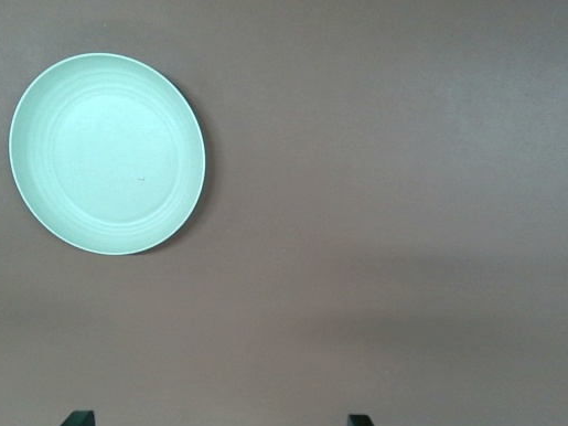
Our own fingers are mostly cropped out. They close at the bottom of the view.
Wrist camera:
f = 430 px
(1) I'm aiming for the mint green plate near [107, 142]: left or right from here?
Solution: Left, I think.
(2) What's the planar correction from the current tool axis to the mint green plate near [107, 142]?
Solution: It's 160 mm left and 166 mm up.
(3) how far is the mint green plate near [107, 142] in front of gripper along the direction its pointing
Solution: The mint green plate near [107, 142]: 368 mm.
